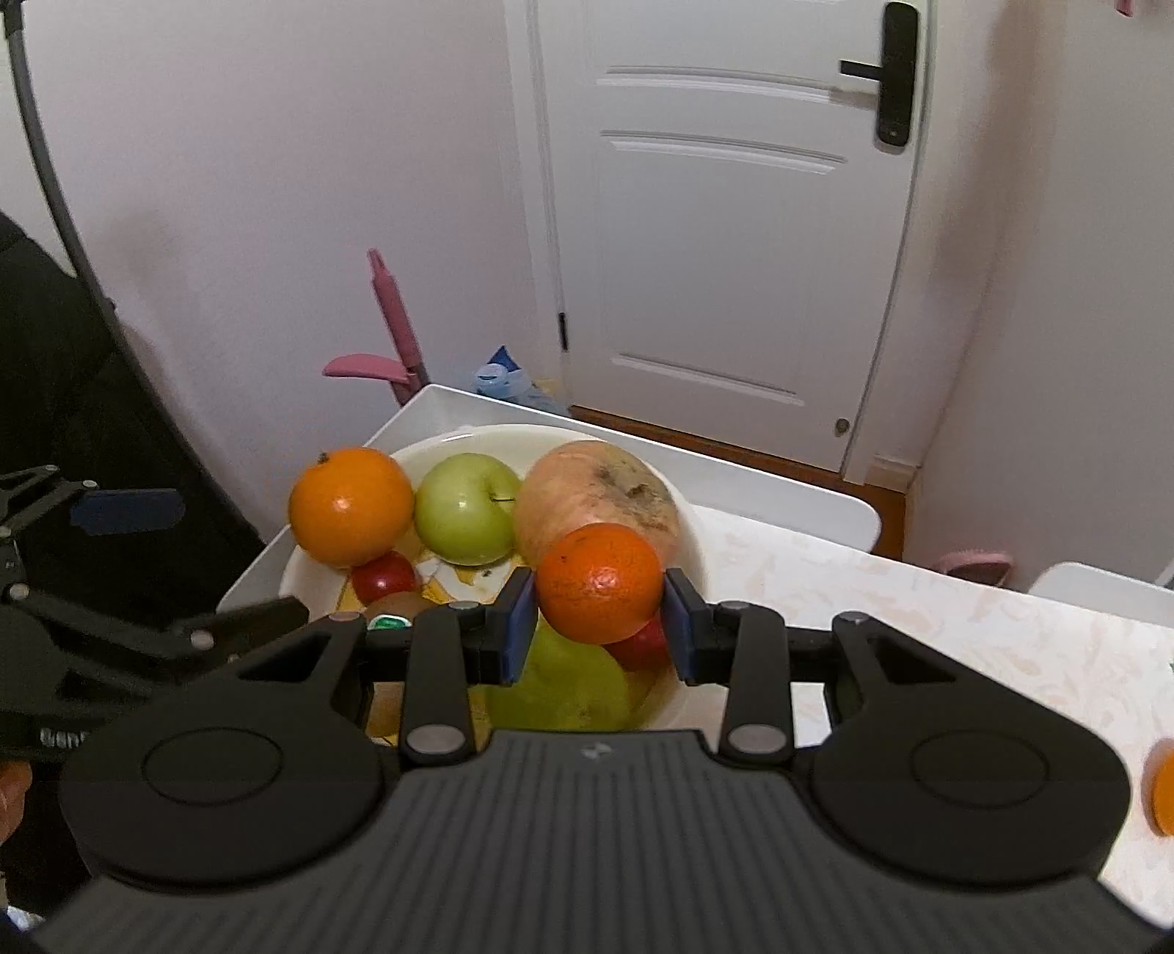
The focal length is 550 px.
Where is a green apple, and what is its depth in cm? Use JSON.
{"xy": [467, 507], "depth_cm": 23.8}
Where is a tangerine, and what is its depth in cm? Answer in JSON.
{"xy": [599, 584], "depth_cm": 12.2}
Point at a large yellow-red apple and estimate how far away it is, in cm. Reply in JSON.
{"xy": [595, 485], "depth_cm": 21.4}
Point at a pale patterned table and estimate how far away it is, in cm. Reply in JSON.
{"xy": [918, 610], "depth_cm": 23.4}
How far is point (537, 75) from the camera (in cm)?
94.6
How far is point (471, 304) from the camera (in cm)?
111.0
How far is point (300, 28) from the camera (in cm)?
50.1
